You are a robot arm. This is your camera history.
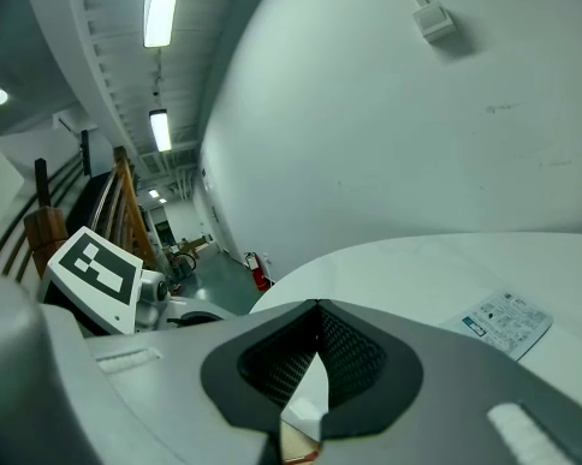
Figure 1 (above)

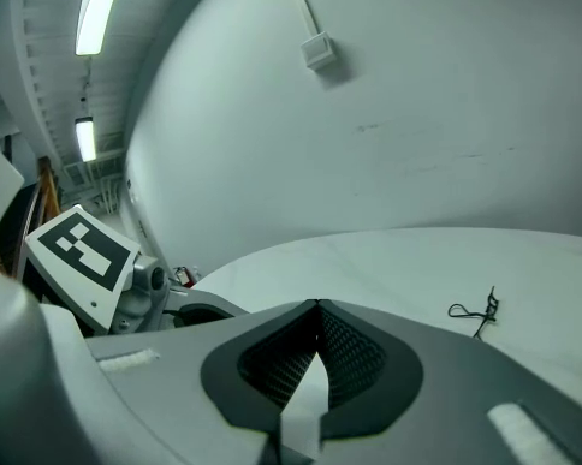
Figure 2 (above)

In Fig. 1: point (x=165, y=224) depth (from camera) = 14.7 feet
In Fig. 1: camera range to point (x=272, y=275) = 6.3 feet
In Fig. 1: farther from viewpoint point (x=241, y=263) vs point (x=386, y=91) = point (x=241, y=263)
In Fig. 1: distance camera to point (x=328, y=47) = 1.5 feet
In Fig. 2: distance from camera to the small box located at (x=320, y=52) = 1.2 feet
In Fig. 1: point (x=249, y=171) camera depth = 4.6 feet
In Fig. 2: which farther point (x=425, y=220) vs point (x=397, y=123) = point (x=425, y=220)
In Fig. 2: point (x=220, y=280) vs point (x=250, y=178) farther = point (x=250, y=178)
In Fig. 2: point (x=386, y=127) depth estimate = 1.3 feet
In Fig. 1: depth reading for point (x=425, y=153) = 1.3 feet
